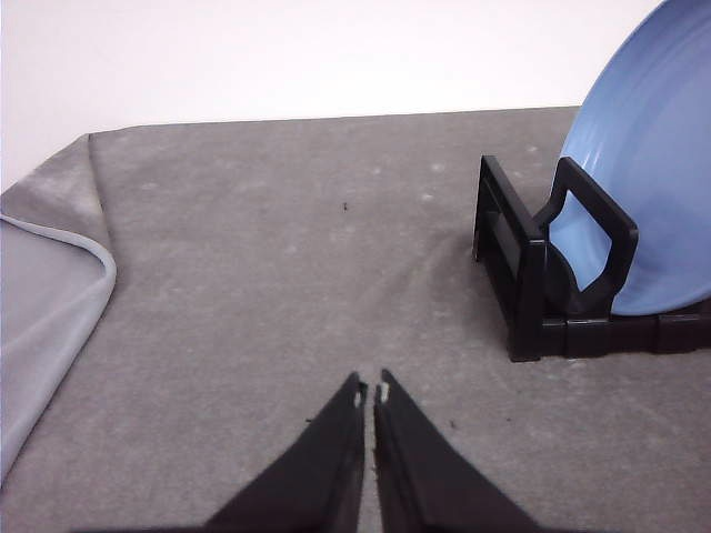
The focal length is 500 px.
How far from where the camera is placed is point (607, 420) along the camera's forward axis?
0.252 metres

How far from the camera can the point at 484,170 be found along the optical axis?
0.351 metres

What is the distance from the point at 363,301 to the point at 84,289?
206 mm

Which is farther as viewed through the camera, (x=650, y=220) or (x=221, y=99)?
(x=221, y=99)

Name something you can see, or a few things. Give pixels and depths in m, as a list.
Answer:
- light grey cloth (44, 301): 0.360 m

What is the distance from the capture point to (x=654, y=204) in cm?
30.9

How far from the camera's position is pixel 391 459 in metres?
0.087

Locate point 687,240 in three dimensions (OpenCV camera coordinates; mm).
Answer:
(173, -14, 277)

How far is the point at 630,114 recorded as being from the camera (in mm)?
349

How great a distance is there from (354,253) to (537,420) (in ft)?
0.640

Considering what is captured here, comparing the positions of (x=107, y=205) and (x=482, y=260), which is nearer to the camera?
(x=482, y=260)

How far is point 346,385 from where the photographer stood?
11.4 cm

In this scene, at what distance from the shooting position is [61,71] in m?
0.680

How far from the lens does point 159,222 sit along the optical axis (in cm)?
46.3

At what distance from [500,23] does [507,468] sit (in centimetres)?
58.8

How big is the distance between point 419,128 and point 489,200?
32.9 centimetres

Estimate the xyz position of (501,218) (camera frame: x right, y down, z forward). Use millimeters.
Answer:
(85, -31, 325)

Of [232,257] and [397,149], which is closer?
[232,257]
